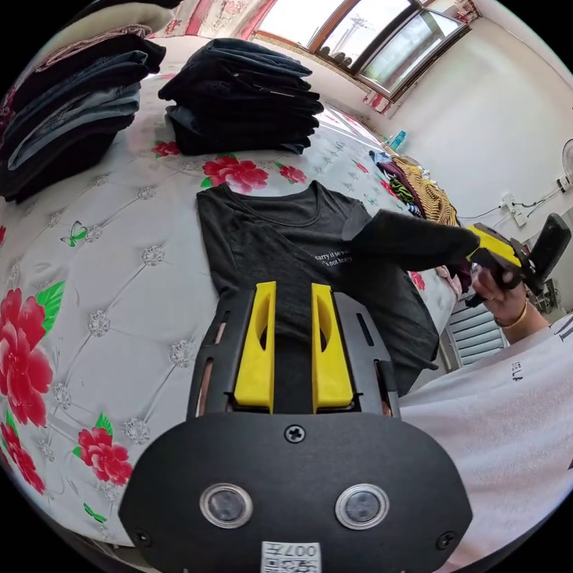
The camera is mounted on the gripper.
- Please tell me the depth of the spot at 187,182 as seen from the camera. No need to be exact.
- Roughly 33cm
- Estimate the distance that separates the spot at 187,182 and the spot at 249,158. No need to be exact.
- Roughly 20cm
- Checking: how far is the spot at 438,310 from my camera right now? No need to be exact.
- Roughly 52cm
- Estimate the distance that separates the spot at 398,197 and the spot at 396,291. No need to be exact.
- Roughly 68cm
- Would you say the spot at 398,197 or the spot at 148,389 is farther from the camera?
- The spot at 398,197
- Depth of the spot at 396,291 from the viewer? No need to be exact.
- Roughly 44cm
